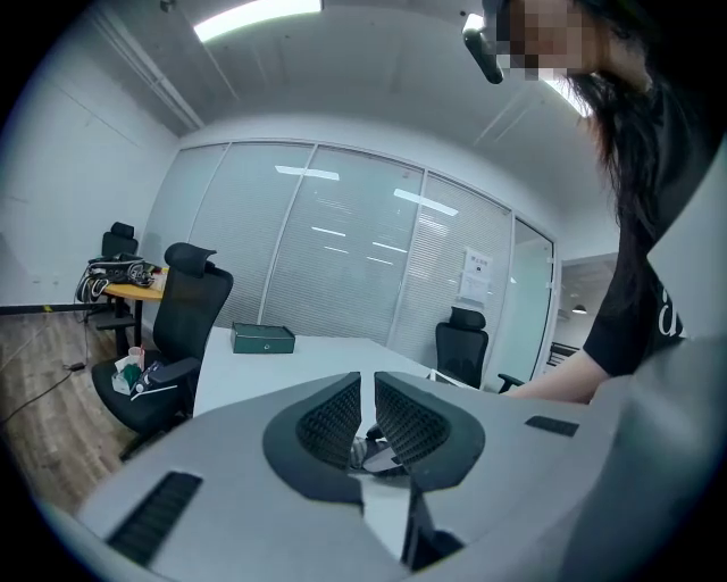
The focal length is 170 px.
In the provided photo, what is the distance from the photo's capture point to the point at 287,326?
1296 millimetres

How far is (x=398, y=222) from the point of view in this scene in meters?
1.38

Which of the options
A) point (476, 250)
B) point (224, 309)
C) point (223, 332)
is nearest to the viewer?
point (223, 332)

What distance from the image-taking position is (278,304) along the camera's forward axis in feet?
4.25

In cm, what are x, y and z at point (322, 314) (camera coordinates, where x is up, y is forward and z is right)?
(-19.1, 132.1, -33.6)

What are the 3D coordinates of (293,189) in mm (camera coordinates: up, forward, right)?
(889, 1321, -624)

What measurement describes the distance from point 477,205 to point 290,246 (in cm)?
181.3

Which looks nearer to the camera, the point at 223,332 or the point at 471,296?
the point at 223,332

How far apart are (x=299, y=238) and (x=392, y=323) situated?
3.370ft

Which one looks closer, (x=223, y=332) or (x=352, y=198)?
(x=223, y=332)

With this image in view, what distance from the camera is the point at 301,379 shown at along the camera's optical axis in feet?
1.64

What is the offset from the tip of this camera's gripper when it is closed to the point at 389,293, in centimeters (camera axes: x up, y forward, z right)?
(2.3, 125.2, 18.8)

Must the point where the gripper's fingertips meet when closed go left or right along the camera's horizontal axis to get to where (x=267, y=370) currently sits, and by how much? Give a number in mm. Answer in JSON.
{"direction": "left", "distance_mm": 322}

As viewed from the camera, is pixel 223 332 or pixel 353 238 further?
pixel 353 238

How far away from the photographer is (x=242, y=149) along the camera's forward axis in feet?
4.22

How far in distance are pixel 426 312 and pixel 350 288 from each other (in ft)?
2.17

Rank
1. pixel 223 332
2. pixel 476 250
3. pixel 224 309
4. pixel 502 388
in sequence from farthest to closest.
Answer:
pixel 476 250
pixel 224 309
pixel 502 388
pixel 223 332

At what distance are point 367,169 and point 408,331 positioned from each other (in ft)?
4.83

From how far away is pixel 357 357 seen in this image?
0.83 m

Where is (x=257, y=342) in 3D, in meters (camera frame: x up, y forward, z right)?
(-0.192, 0.552, -0.391)

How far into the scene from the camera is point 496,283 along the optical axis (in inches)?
56.32

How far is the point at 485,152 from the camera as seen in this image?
1.46m

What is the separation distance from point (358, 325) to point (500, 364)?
1573 mm

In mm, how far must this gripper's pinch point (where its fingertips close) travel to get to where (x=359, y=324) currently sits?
1251

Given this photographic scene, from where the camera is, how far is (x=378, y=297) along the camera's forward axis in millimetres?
1356

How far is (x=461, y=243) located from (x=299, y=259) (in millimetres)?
1421

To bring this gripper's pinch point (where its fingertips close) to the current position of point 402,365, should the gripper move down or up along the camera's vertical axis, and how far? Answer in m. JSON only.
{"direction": "down", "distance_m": 0.345}
